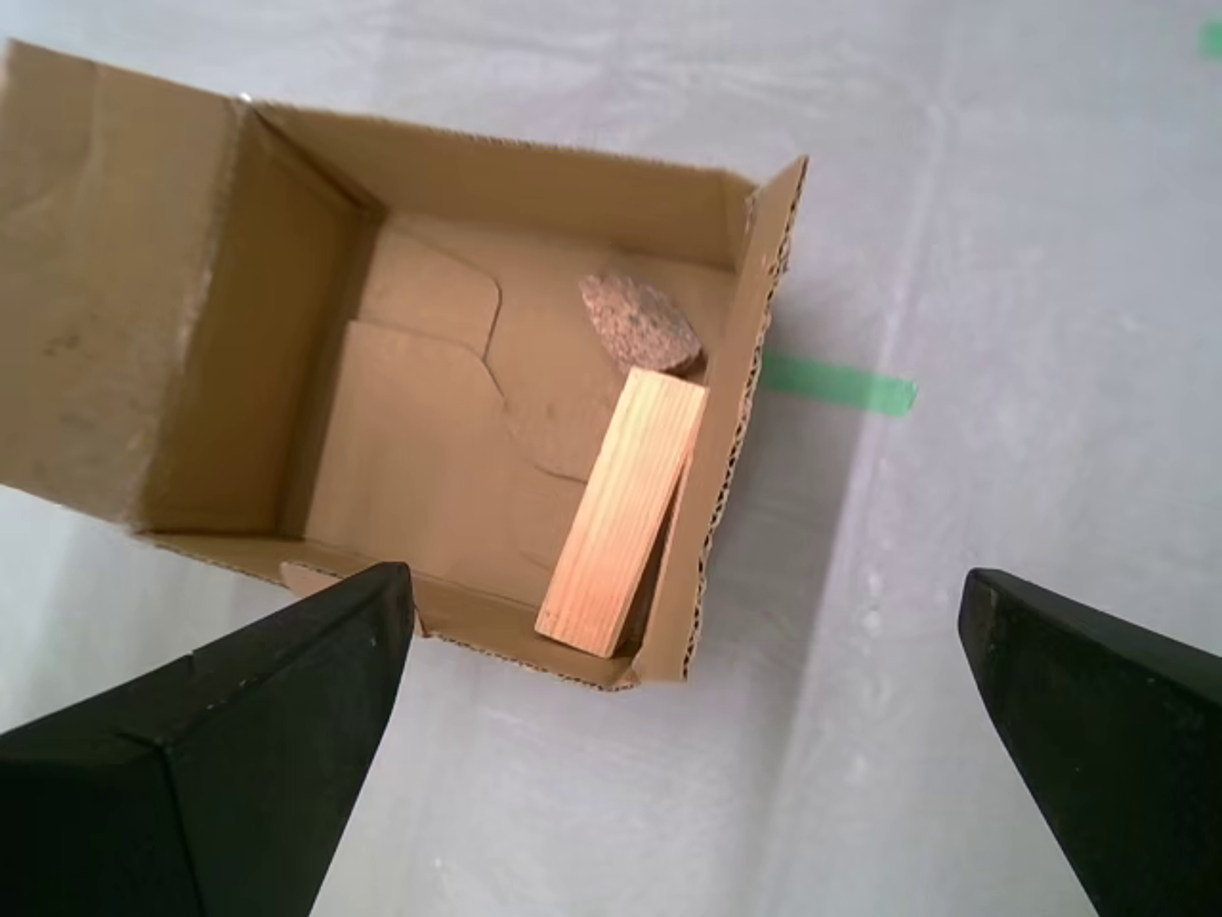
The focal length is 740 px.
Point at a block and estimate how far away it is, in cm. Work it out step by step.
Location: (652, 434)
Edge pixels: (572, 644), (672, 378)
Apparent span = √((672 - 572)² + (644 - 378)²) = 284 px
Physical span ≈ 12.2 cm
Distance = focal length · physical span / apparent span = 740 · 12.2 / 284 = 31.8 cm
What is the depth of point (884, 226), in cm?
38.0
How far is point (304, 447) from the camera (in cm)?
41.3
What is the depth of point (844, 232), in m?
0.382
